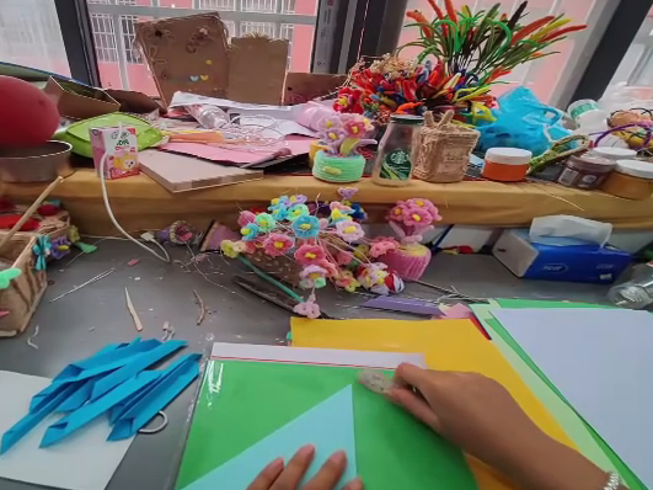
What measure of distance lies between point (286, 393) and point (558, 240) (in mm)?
480

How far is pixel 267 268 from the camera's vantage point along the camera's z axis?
0.533 meters

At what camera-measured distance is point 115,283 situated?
1.516 feet

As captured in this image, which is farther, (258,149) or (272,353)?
(258,149)

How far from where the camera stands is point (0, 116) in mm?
404

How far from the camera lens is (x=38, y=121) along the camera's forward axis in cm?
42.7

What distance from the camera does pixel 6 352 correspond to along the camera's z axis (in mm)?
347

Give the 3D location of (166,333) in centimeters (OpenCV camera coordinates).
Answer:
(-16.8, 12.2, 40.5)

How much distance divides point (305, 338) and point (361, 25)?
97.3cm

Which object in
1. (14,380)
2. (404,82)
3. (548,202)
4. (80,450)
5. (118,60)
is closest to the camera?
(80,450)

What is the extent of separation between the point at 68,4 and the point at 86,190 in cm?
75.1

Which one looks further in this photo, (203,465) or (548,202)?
(548,202)

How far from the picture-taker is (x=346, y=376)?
38.8cm

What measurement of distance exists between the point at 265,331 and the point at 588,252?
1.562 feet

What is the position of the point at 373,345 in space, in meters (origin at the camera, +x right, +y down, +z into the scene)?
(0.045, 0.134, 0.428)

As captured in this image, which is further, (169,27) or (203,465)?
(169,27)

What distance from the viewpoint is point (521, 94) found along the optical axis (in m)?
0.709

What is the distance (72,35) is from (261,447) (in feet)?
3.782

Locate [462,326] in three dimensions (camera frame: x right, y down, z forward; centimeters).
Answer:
(14.8, 11.7, 47.4)

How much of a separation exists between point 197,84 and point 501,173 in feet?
2.612

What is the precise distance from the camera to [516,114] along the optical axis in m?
0.702

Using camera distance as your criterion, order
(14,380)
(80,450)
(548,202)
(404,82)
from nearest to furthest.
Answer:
1. (80,450)
2. (14,380)
3. (548,202)
4. (404,82)

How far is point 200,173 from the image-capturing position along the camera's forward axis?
483 mm
